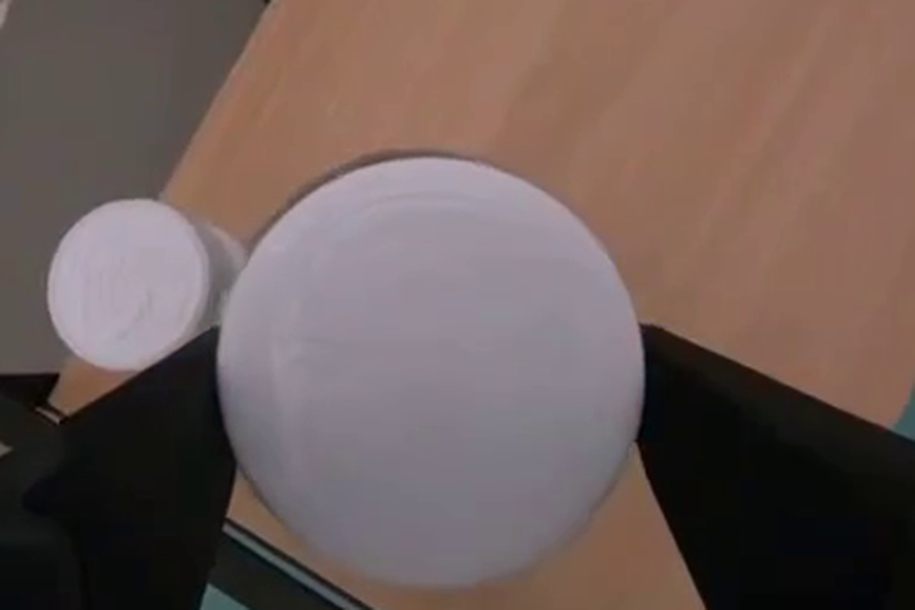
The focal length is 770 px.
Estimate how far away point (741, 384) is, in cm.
8.6
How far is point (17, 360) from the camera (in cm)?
130.2
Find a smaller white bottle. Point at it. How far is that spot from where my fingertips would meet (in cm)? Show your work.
Where the fingertips would meet: pixel (439, 365), depth ≈ 11.0 cm
Smaller white bottle: pixel (131, 282), depth ≈ 13.8 cm
Ahead = object depth − fingertip depth = 13.8 − 11.0 = 2.8 cm
Right of the fingertips ≈ -5.3 cm
Down from the fingertips ≈ -1.0 cm
Distance = √(ahead² + right² + down²) = √(2.8² + (-5.3)² + (-1.0)²) = 6.1 cm
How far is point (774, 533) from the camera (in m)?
0.073
